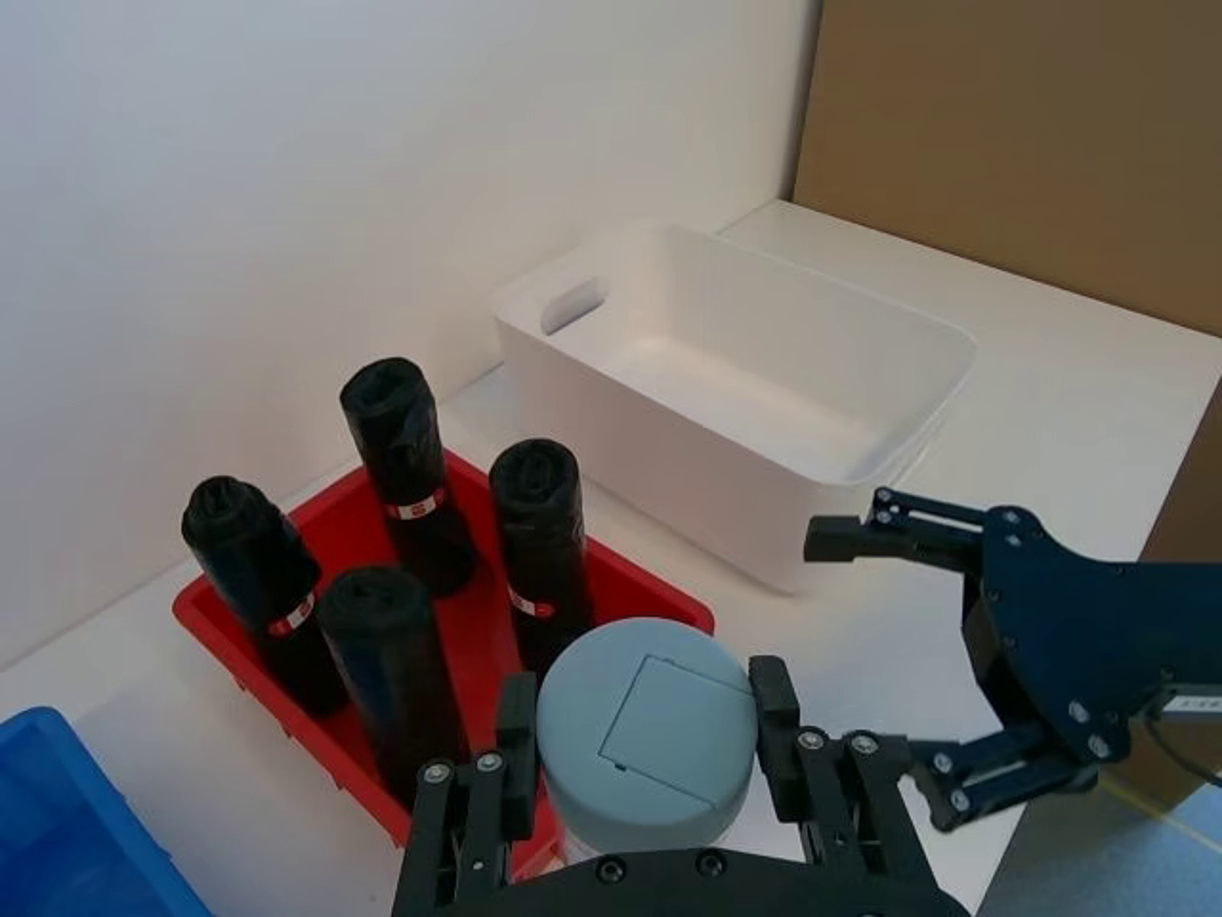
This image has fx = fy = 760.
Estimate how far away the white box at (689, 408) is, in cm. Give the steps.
Actual size ≈ 21.8 cm
Opposite edges: (633, 504), (777, 258)
Size in pixels = √((777 - 633)² + (504 - 258)²) = 285 px
Depth = focal length × actual size / size in pixels = 760 × 21.8 / 285 = 58.1 cm
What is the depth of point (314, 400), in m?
0.528
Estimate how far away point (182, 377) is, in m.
0.445
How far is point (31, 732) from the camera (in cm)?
34.7
